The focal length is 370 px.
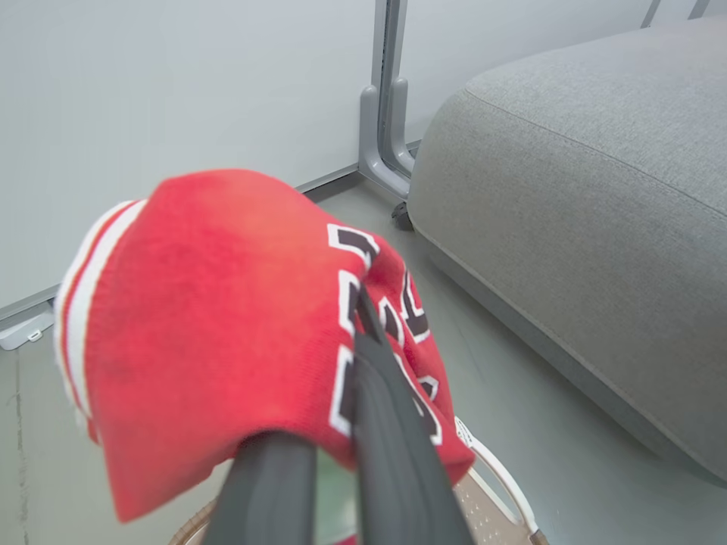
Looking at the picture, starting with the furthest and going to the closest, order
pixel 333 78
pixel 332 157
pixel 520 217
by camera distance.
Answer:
pixel 332 157
pixel 333 78
pixel 520 217

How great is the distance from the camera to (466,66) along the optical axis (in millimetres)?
848

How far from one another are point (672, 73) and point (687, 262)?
0.27 m

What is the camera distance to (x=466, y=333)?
2.042 ft

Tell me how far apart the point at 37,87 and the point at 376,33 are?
1.739 feet

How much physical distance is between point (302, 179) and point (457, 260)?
0.37 metres

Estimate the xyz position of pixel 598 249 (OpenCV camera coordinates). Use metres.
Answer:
(0.238, -0.024, 0.380)

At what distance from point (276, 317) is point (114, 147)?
582mm

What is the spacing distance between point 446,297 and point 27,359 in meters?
0.71

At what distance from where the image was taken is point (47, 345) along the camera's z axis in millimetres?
578

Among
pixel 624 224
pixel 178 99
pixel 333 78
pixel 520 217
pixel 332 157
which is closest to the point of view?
pixel 624 224

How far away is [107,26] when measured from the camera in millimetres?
411

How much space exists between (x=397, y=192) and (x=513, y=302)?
1.234 ft

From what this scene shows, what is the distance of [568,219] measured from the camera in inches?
15.60

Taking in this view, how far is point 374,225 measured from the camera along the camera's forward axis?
0.80 m

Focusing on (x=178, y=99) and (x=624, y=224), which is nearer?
(x=624, y=224)

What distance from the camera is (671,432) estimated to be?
38.9cm

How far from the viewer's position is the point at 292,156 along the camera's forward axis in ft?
2.30

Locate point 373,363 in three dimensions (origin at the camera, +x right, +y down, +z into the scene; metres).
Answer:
(0.002, 0.017, 0.070)

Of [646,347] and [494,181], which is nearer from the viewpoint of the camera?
[646,347]

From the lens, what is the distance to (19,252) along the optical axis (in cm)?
50.0

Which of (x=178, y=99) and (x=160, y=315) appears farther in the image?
(x=178, y=99)

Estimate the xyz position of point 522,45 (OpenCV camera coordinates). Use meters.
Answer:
(0.405, -0.578, 0.924)
